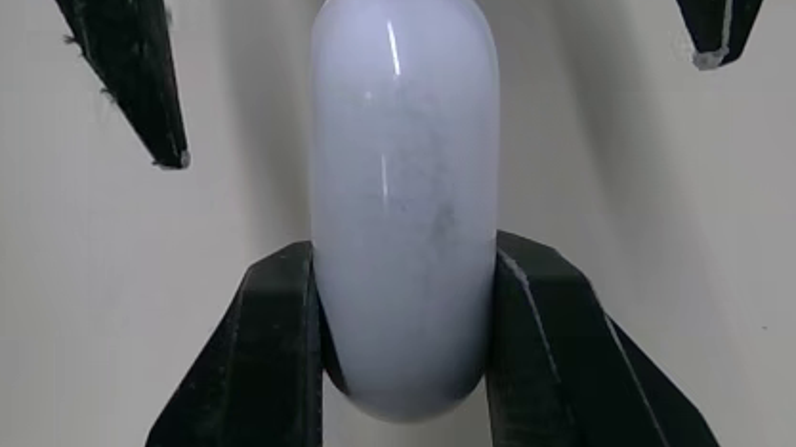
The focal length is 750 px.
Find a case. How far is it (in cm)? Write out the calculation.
Position in the image: (401, 186)
Endpoints: (310, 193), (497, 193)
Apparent span = 497 - 310 = 187 px
Actual span ≈ 2.0 cm
Depth = focal length * actual span / apparent span = 750 * 2.0 / 187 = 8.0 cm
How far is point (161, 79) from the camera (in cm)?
8.8
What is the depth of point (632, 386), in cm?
6.5
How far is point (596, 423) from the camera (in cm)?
6.3
